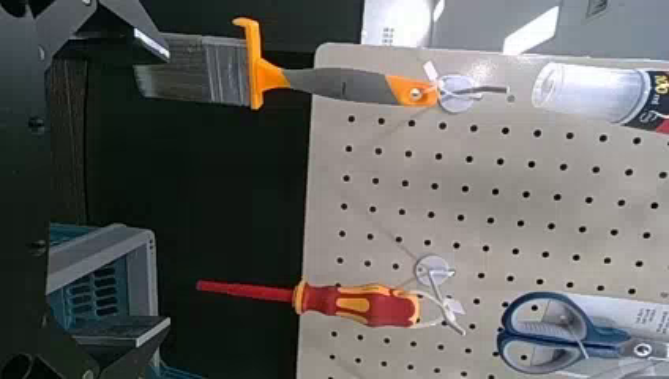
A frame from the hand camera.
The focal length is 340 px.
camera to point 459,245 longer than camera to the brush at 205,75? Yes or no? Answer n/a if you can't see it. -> yes
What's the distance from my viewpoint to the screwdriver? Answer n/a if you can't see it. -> 0.276 m
